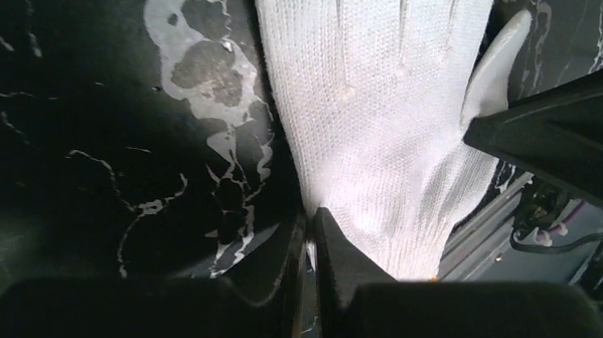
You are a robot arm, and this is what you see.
pointing line of jaws within 47 millimeters of the white glove
A: No B: Yes
=> A
What forward advance puts the fingertips level with the white glove?
A: 37 millimeters B: 13 millimeters C: 19 millimeters D: 26 millimeters
=> A
